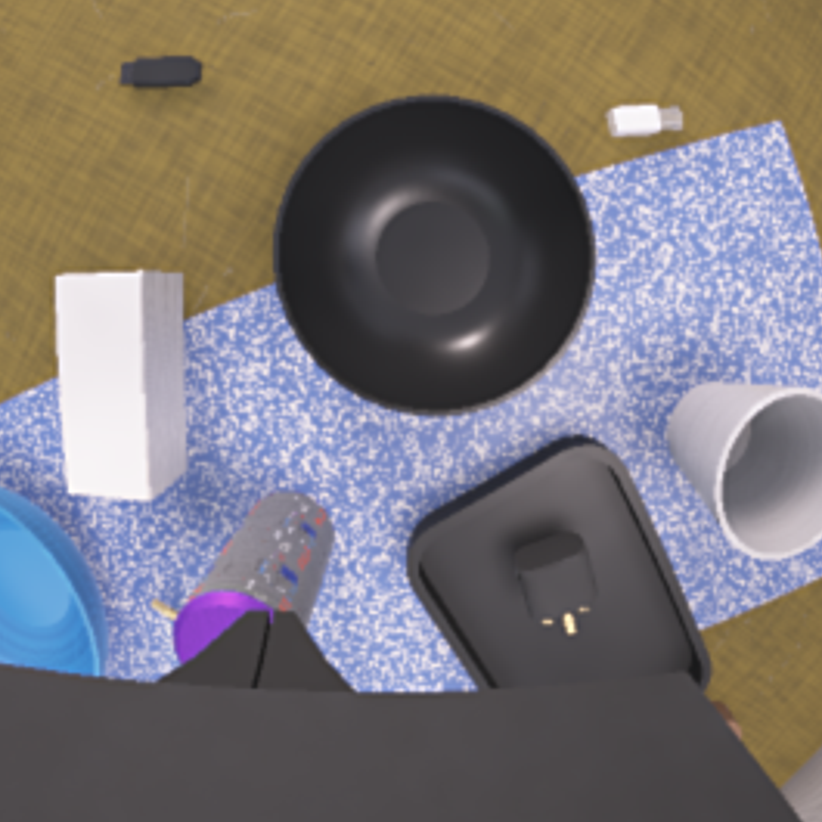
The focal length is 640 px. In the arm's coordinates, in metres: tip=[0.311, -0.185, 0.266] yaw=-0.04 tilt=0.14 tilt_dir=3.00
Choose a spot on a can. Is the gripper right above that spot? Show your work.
Can: at (262, 569)
Where the gripper would land: (358, 416)
Gap right in the picture ~ -0.030 m
Gap up in the picture ~ -0.045 m
Picture right, in the arm's axes = (cos(yaw), sin(yaw)) = (cos(-0.04), sin(-0.04)) = (0.999, -0.040)
Picture up, in the arm's axes = (-sin(yaw), cos(yaw)) = (0.040, 0.999)
Move = gap right * picture right + gap up * picture up = -0.030 * (0.999, -0.040) + (-0.045) * (0.040, 0.999) = (-0.032, -0.044) m
New position = tip + move = (0.311, -0.185) + (-0.032, -0.044) = (0.279, -0.229) m
Length of the move = sqrt((-0.032)**2 + (-0.044)**2) = 0.054 m
Lined up (within 0.02 m)? 0.054 >= 0.02, so no
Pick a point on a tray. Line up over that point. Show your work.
Tray: at (491, 594)
Where the gripper would land: (358, 416)
Gap right in the picture ~ 0.084 m
Gap up in the picture ~ -0.103 m
Picture right, in the arm's axes = (cos(yaw), sin(yaw)) = (cos(-0.04), sin(-0.04)) = (0.999, -0.040)
Picture up, in the arm's axes = (-sin(yaw), cos(yaw)) = (0.040, 0.999)
Move = gap right * picture right + gap up * picture up = 0.084 * (0.999, -0.040) + (-0.103) * (0.040, 0.999) = (0.080, -0.106) m
New position = tip + move = (0.311, -0.185) + (0.080, -0.106) = (0.391, -0.291) m
Length of the move = sqrt(0.080**2 + (-0.106)**2) = 0.133 m
Lined up already (within 0.02 m)? 0.133 >= 0.02, so no
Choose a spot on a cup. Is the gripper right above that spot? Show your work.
Cup: at (767, 463)
Where the gripper would land: (358, 416)
Gap right in the picture ~ 0.235 m
Gap up in the picture ~ -0.009 m
Picture right, in the arm's axes = (cos(yaw), sin(yaw)) = (cos(-0.04), sin(-0.04)) = (0.999, -0.040)
Picture up, in the arm's axes = (-sin(yaw), cos(yaw)) = (0.040, 0.999)
Move = gap right * picture right + gap up * picture up = 0.235 * (0.999, -0.040) + (-0.009) * (0.040, 0.999) = (0.234, -0.018) m
New position = tip + move = (0.311, -0.185) + (0.234, -0.018) = (0.545, -0.203) m
Length of the move = sqrt(0.234**2 + (-0.018)**2) = 0.235 m
Lined up (within 0.02 m)? 0.235 >= 0.02, so no
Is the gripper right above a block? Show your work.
Block: at (122, 383)
Where the gripper would land: (358, 416)
Gap right in the picture ~ -0.112 m
Gap up in the picture ~ 0.024 m
Picture right, in the arm's axes = (cos(yaw), sin(yaw)) = (cos(-0.04), sin(-0.04)) = (0.999, -0.040)
Picture up, in the arm's axes = (-sin(yaw), cos(yaw)) = (0.040, 0.999)
Move = gap right * picture right + gap up * picture up = -0.112 * (0.999, -0.040) + 0.024 * (0.040, 0.999) = (-0.111, 0.028) m
New position = tip + move = (0.311, -0.185) + (-0.111, 0.028) = (0.200, -0.157) m
Length of the move = sqrt((-0.111)**2 + 0.028**2) = 0.114 m
Lined up (within 0.02 m)? 0.114 >= 0.02, so no
